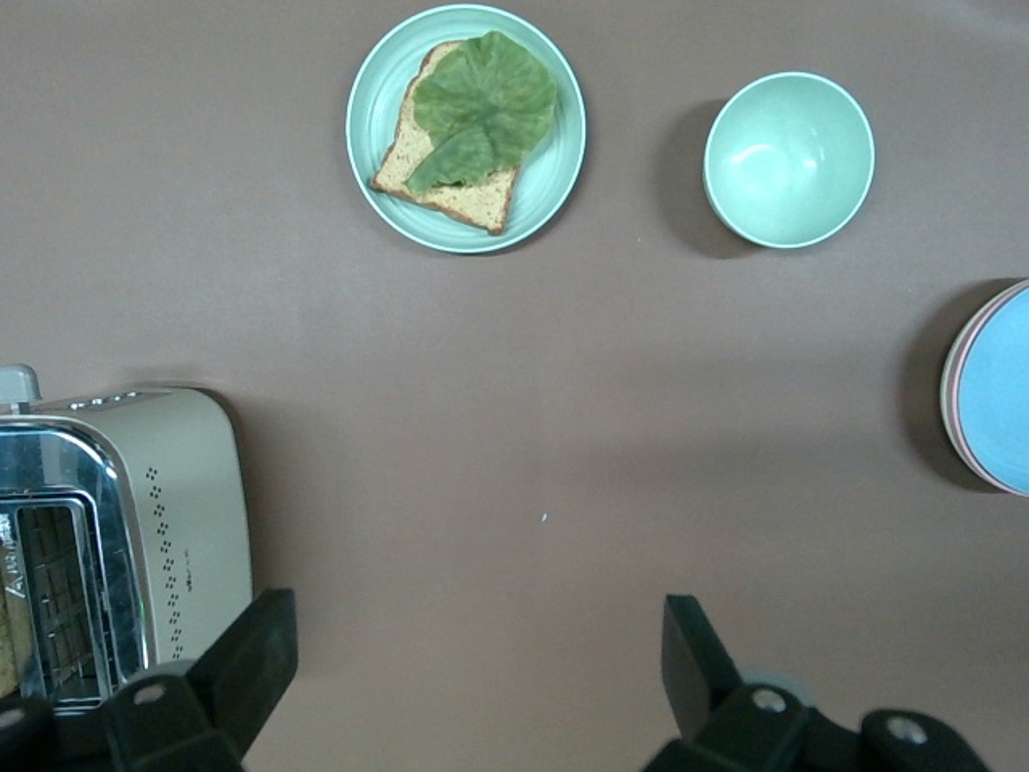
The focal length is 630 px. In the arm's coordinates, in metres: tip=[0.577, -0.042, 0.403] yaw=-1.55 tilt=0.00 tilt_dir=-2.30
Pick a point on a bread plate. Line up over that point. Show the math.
Bread plate: pixel (552, 168)
Going straight down, the gripper lands at: (508, 422)
Error right in the picture ≈ 0.043 m
Error up in the picture ≈ 0.219 m
Picture right, in the arm's axes = (cos(yaw), sin(yaw)) = (cos(-1.55), sin(-1.55)) = (0.021, -1.000)
Picture up, in the arm's axes = (-sin(yaw), cos(yaw)) = (1.000, 0.021)
Move = error right × picture right + error up × picture up = 0.043 × (0.021, -1.000) + 0.219 × (1.000, 0.021) = (0.220, -0.038) m
Target = tip + move = (0.577, -0.042) + (0.220, -0.038) = (0.797, -0.080) m
Distance to move = √(0.220² + (-0.038)²) = 0.223 m
Already lined up (within 0.02 m)? 0.223 ≥ 0.02, so no
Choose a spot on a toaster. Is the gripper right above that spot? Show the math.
Toaster: pixel (126, 542)
Going straight down, the gripper lands at: (508, 422)
Error right in the picture ≈ -0.246 m
Error up in the picture ≈ -0.050 m
Picture right, in the arm's axes = (cos(yaw), sin(yaw)) = (cos(-1.55), sin(-1.55)) = (0.021, -1.000)
Picture up, in the arm's axes = (-sin(yaw), cos(yaw)) = (1.000, 0.021)
Move = error right × picture right + error up × picture up = -0.246 × (0.021, -1.000) + (-0.050) × (1.000, 0.021) = (-0.055, 0.245) m
Target = tip + move = (0.577, -0.042) + (-0.055, 0.245) = (0.522, 0.203) m
Distance to move = √((-0.055)² + 0.245²) = 0.251 m
Lined up (within 0.02 m)? 0.251 ≥ 0.02, so no
